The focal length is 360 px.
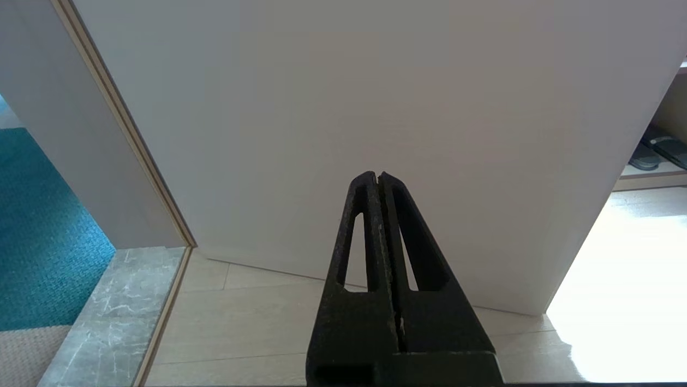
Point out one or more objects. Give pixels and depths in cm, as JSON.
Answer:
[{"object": "bare door", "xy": [377, 106], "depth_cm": 59.4}]

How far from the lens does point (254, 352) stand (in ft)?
2.705

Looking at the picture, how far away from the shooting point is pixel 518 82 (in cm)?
51.4

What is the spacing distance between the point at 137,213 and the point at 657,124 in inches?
68.30

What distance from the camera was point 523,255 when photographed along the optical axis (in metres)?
0.724

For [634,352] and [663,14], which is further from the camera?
[634,352]

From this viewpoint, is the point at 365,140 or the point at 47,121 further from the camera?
the point at 47,121

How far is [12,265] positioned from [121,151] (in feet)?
2.069

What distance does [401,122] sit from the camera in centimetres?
60.2

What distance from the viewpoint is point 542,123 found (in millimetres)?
543

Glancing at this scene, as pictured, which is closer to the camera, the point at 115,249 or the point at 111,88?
the point at 111,88

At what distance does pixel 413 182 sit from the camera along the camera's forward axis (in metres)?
0.677

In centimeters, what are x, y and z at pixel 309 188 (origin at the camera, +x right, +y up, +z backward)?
(-7.2, 1.1, -75.4)

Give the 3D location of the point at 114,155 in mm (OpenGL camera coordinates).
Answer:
(-546, 90, -844)

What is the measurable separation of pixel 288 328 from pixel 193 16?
2.265 feet

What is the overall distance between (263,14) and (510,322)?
83.4 centimetres

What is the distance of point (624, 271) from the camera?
3.016ft

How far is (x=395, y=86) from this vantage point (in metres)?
0.565
